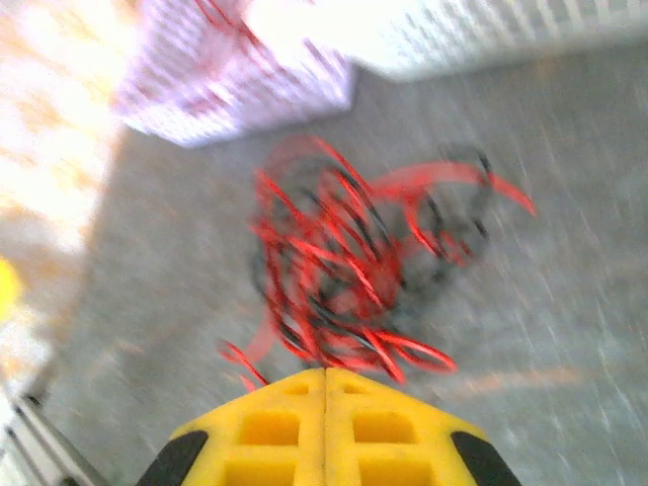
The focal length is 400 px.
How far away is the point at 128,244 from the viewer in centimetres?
47.8

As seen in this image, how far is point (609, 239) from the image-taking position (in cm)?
18.2

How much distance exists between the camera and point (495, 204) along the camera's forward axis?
0.218 m

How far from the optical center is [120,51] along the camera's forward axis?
631 mm

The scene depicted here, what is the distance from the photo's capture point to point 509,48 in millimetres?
220

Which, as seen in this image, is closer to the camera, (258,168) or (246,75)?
(246,75)

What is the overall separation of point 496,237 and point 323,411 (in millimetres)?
173

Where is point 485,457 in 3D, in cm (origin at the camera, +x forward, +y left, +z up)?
(5.7, -2.3, -3.2)

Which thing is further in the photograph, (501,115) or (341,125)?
(341,125)

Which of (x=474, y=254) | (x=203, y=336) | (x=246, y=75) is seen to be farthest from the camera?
(x=203, y=336)

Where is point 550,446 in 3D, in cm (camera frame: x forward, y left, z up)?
(17.4, -9.9, -9.2)

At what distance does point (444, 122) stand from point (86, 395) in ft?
1.531

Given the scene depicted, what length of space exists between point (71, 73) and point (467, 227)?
628 millimetres

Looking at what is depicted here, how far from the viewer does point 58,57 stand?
56.7 cm

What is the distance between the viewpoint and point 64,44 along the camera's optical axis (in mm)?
571

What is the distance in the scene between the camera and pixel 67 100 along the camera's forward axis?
1.901ft

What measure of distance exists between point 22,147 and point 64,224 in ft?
0.385

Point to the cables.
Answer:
[344, 268]
